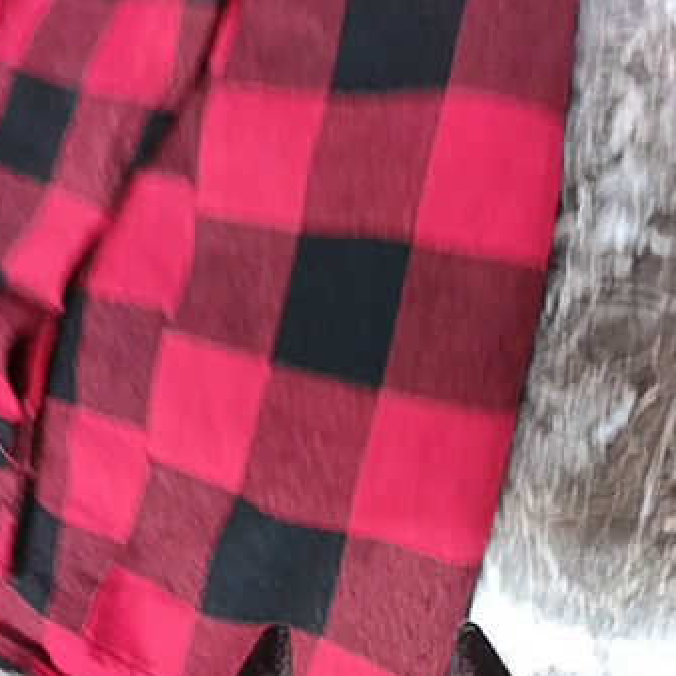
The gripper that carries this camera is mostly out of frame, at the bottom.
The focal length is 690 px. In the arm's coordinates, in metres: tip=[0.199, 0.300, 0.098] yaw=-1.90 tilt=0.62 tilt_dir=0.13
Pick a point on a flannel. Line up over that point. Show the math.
Flannel: pixel (201, 333)
Where the gripper would land: (465, 536)
Error right in the image ≈ -0.079 m
Error up in the image ≈ 0.053 m
Image right, in the arm's axes = (cos(yaw), sin(yaw)) = (cos(-1.90), sin(-1.90)) = (-0.323, -0.946)
Image up, in the arm's axes = (-sin(yaw), cos(yaw)) = (0.946, -0.323)
Move = error right × image right + error up × image up = -0.079 × (-0.323, -0.946) + 0.053 × (0.946, -0.323) = (0.076, 0.058) m
Goal = tip + move = (0.199, 0.300) + (0.076, 0.058) = (0.275, 0.358) m
Length of the move = √(0.076² + 0.058²) = 0.096 m
Lined up to begin with (within 0.02 m)? 0.096 ≥ 0.02, so no
